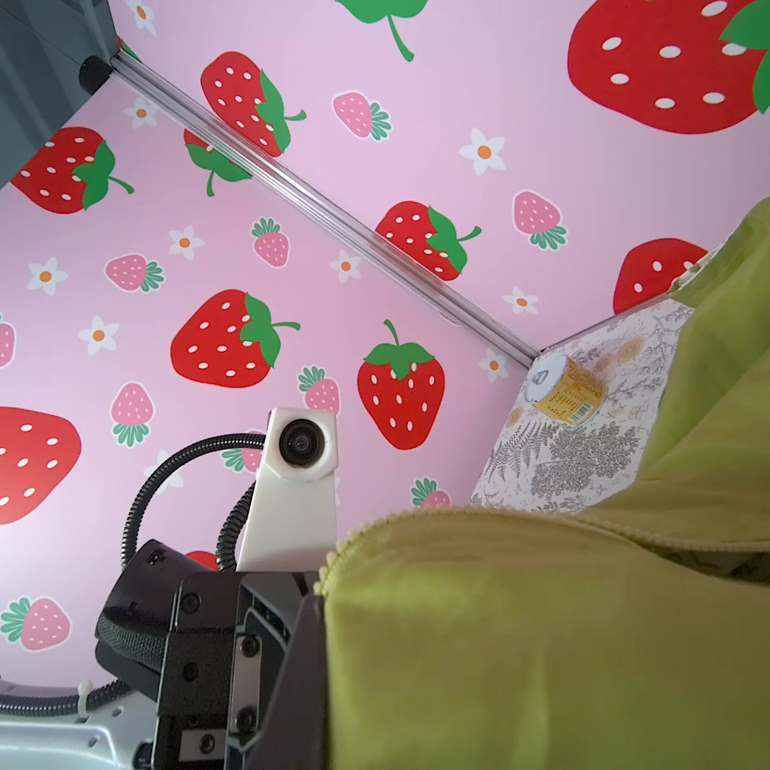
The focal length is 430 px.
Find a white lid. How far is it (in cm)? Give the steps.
Position in the image: (549, 367)
Opposite edges: (529, 402), (557, 351)
Size in pixels = sqrt((557 - 529)**2 + (402 - 351)**2) = 58 px
True size ~ 7.5 cm
Distance from the camera = focal length * true size / size in pixels = 430 * 7.5 / 58 = 55.6 cm
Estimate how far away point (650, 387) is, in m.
0.467
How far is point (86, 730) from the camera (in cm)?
26.7
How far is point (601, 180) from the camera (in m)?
0.509
